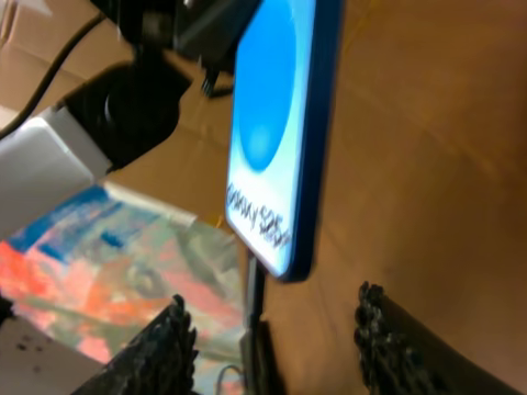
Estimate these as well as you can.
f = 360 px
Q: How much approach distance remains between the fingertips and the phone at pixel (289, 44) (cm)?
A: 2.8 cm.
